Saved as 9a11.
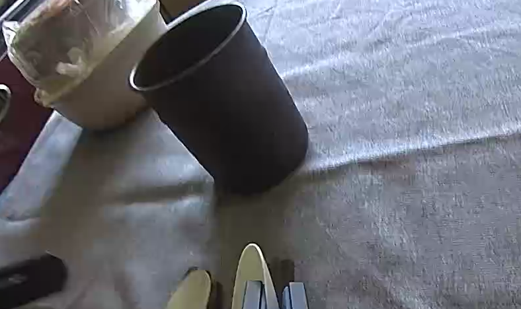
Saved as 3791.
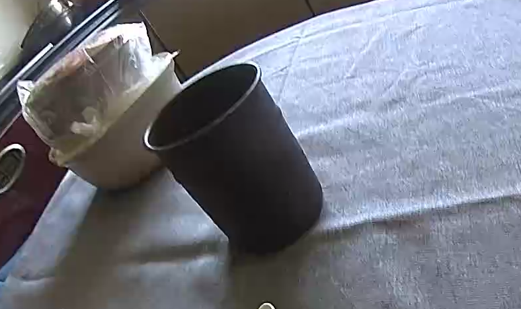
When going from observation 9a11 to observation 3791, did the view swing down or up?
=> up
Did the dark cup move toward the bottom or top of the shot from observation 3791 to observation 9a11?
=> top
